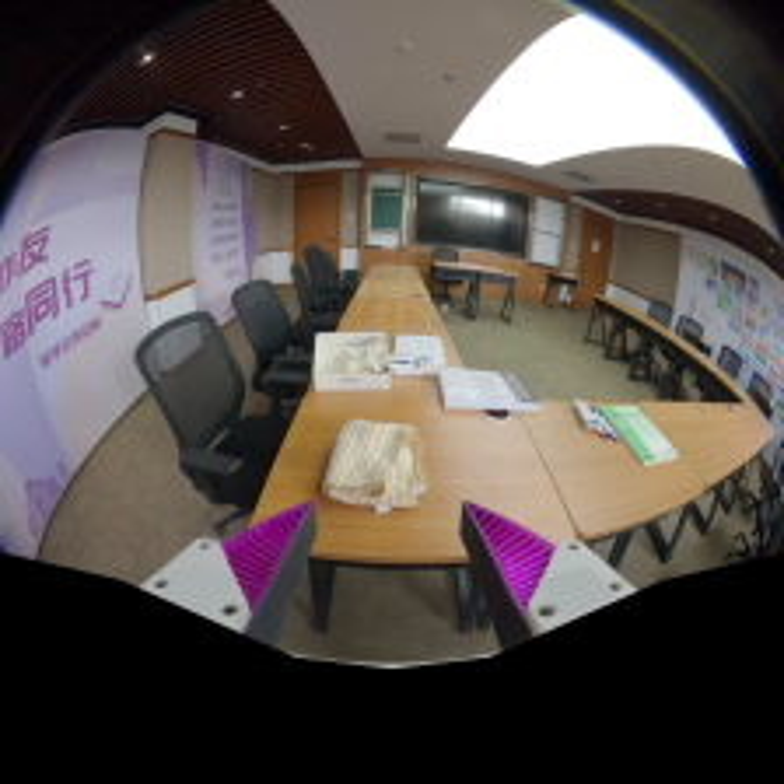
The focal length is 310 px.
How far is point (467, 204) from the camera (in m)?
4.879
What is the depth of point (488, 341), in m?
3.481
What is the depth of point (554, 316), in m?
5.017
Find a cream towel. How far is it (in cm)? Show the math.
Pixel: (372, 463)
Opposite edges: (329, 461), (426, 470)
Span in pixels = sqrt((426 - 329)**2 + (470 - 461)**2) = 97 px
Real span ~ 17.9 cm
Depth = focal length * real span / span in pixels = 310 * 17.9 / 97 = 57.2 cm
